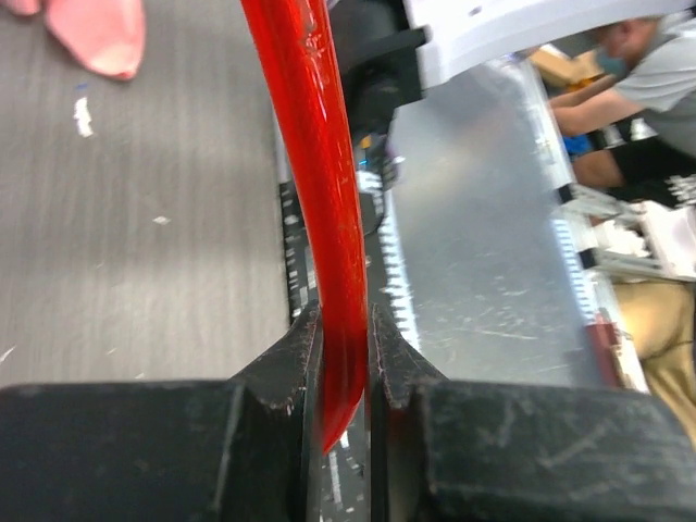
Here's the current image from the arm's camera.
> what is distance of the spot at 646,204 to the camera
81.6 cm
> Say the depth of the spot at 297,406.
6.3 cm
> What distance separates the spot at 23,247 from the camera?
25.5 cm
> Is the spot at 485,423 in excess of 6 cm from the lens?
Nope
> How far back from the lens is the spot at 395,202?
46.6 cm
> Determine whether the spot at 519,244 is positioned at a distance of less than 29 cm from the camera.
Nope
